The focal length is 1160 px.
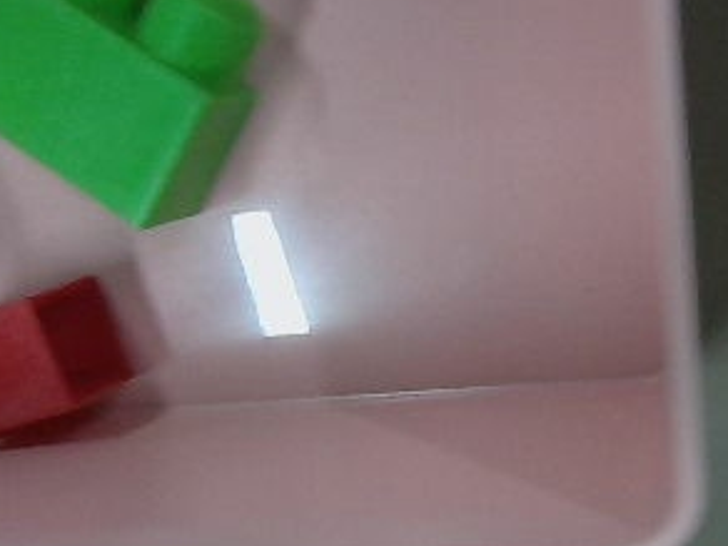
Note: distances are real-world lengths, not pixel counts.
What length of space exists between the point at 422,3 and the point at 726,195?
89 mm

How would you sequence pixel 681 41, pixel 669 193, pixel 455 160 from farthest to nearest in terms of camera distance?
pixel 455 160
pixel 681 41
pixel 669 193

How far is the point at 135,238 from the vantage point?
0.33 meters

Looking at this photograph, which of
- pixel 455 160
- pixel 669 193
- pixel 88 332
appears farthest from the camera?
pixel 88 332

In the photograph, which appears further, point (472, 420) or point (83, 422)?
point (83, 422)

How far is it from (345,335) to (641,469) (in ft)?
0.36

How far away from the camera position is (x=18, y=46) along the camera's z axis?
0.959 feet

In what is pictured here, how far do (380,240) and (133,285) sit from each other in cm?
7.4

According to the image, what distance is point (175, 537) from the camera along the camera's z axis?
0.23 metres

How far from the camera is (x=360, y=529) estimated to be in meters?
0.22

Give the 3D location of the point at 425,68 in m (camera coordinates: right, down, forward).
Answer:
(0.016, -0.051, 0.296)

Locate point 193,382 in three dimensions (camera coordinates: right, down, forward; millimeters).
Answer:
(-48, 31, 331)

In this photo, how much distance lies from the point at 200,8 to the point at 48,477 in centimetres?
11.8

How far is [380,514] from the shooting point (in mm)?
226

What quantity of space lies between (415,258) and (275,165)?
45mm

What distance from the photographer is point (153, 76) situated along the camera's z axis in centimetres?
28.3

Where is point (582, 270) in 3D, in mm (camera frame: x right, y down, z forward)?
(55, -1, 290)

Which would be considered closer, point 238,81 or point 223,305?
point 238,81

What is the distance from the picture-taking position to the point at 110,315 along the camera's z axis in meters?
0.34

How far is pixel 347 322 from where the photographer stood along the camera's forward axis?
313 millimetres

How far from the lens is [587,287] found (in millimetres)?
291

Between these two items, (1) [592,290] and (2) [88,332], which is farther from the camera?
(2) [88,332]

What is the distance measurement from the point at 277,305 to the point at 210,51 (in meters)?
0.07
